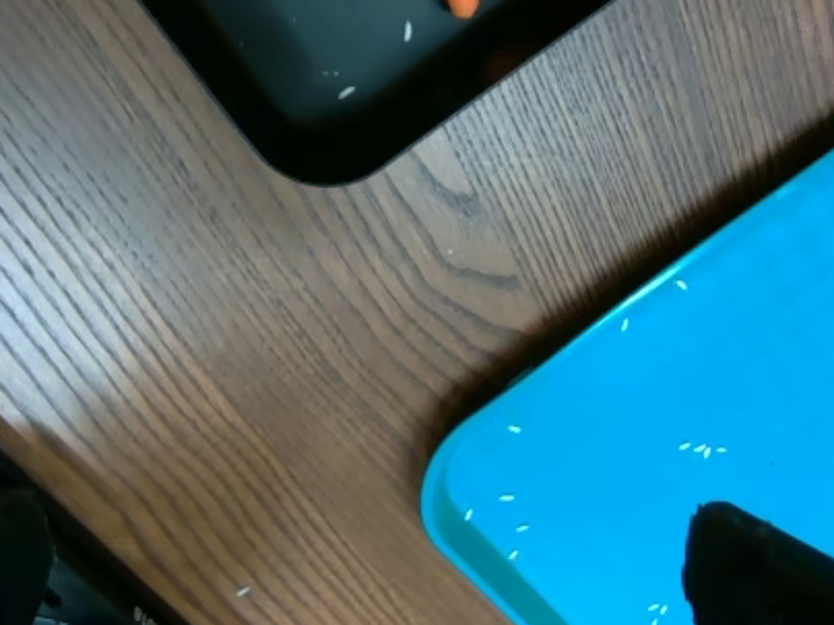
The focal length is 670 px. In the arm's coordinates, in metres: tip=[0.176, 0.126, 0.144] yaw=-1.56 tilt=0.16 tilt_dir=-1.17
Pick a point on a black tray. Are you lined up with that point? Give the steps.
Black tray: at (292, 42)
Where the gripper would land: (302, 218)
Gap right in the picture ~ -0.001 m
Gap up in the picture ~ 0.059 m
Picture right, in the arm's axes = (cos(yaw), sin(yaw)) = (cos(-1.56), sin(-1.56)) = (0.011, -1.000)
Picture up, in the arm's axes = (-sin(yaw), cos(yaw)) = (1.000, 0.011)
Move = gap right * picture right + gap up * picture up = -0.001 * (0.011, -1.000) + 0.059 * (1.000, 0.011) = (0.059, 0.002) m
Target = tip + move = (0.176, 0.126) + (0.059, 0.002) = (0.235, 0.128) m
Length of the move = sqrt(0.059**2 + 0.002**2) = 0.059 m
Lined up (within 0.02 m)? 0.059 >= 0.02, so no
